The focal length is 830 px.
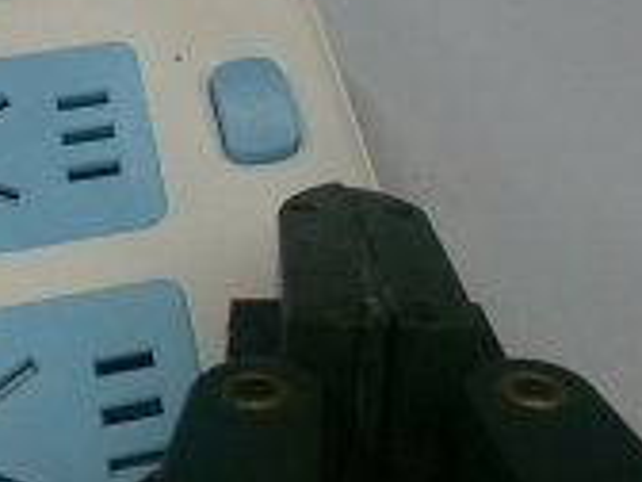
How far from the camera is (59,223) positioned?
0.366ft

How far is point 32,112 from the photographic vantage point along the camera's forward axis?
0.391ft

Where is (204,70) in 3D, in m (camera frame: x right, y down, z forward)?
(-0.018, -0.026, 0.127)

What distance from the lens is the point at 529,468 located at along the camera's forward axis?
6.2cm

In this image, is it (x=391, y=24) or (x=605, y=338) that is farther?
(x=391, y=24)

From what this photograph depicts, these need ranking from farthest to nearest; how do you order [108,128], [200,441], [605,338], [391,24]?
1. [391,24]
2. [605,338]
3. [108,128]
4. [200,441]

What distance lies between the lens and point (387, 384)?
7.7cm

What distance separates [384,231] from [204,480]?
3.8cm

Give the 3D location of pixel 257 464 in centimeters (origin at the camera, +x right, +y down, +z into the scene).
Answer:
(-0.5, 1.7, 6.2)

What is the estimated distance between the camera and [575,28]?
0.179m

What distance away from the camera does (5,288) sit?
106 mm

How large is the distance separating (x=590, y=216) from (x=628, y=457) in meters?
0.099

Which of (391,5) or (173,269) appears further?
(391,5)

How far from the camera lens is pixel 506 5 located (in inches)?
7.08

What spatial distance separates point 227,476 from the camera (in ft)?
0.200

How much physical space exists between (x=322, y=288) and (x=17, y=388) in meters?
0.045

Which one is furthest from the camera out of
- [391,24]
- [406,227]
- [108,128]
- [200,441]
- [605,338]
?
[391,24]

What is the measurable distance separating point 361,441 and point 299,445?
14 millimetres

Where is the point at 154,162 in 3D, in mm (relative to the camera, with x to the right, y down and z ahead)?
(-24, -11, 118)

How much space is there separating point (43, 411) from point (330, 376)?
0.140ft

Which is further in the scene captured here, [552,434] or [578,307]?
[578,307]

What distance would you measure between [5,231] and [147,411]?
3.2 cm

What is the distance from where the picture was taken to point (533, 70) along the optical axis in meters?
0.172
